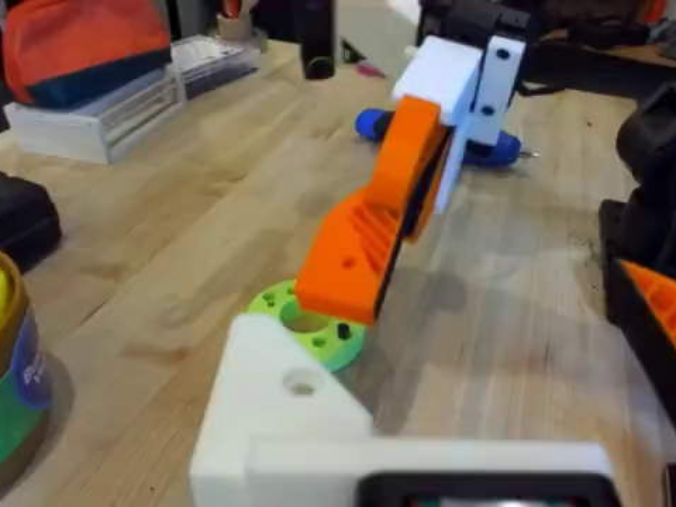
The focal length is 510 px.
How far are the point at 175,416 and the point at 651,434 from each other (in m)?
0.31

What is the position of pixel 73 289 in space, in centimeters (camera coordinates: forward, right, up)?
(42.5, -21.1, -2.9)

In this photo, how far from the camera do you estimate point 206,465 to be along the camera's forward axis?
0.09 m

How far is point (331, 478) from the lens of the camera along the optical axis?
8.1 cm

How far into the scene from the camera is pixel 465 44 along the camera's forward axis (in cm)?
27.8

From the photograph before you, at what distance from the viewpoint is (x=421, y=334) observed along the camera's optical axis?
0.39m

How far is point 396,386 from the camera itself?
35.2 cm

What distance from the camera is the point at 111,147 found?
1.954 feet

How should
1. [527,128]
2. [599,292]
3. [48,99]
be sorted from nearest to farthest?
[599,292] < [48,99] < [527,128]

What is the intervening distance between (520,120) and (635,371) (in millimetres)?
478

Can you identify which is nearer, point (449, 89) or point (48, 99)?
point (449, 89)

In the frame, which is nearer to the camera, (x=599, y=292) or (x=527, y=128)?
(x=599, y=292)

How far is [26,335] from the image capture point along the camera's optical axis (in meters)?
0.28

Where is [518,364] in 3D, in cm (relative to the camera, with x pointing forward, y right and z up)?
(37.0, 13.4, -8.2)

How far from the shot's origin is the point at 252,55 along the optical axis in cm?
85.8

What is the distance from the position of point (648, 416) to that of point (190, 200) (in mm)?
445

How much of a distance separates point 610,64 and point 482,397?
1.53 meters
